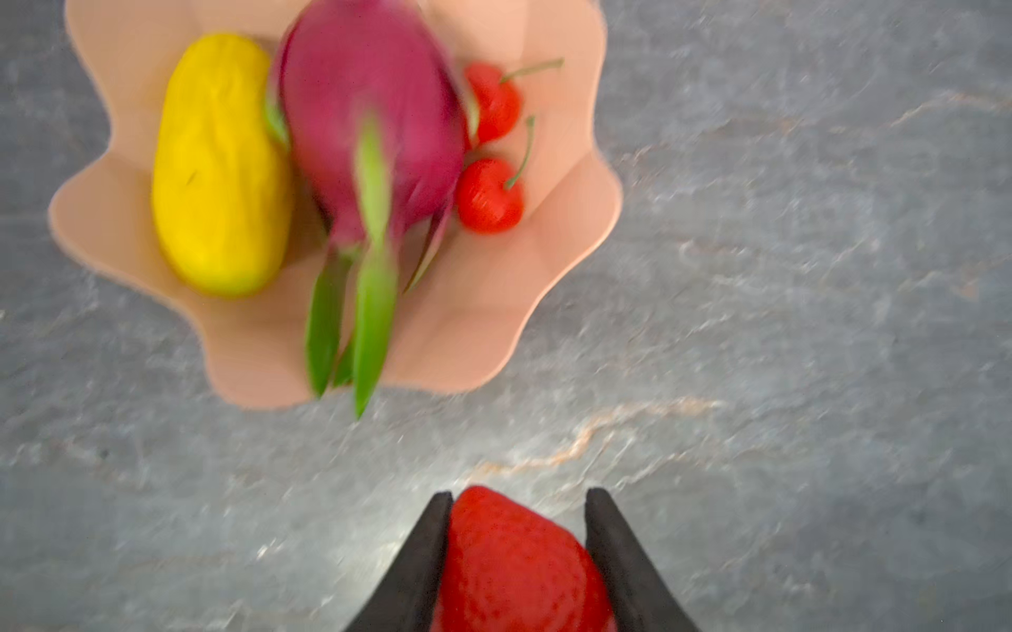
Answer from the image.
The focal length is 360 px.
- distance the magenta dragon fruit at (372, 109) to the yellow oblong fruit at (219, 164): 7.1 cm
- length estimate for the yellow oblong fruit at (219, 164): 11.7 cm
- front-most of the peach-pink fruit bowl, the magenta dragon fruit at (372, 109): the magenta dragon fruit
